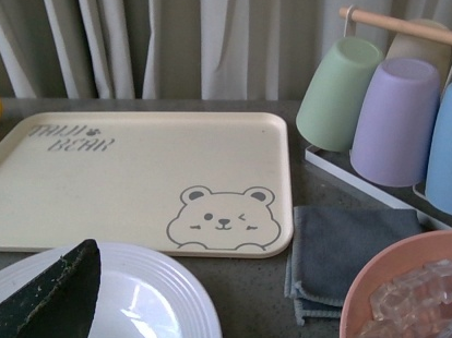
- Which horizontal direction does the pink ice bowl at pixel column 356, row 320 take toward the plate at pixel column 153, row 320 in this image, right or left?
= left
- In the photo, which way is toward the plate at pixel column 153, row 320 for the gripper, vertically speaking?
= down
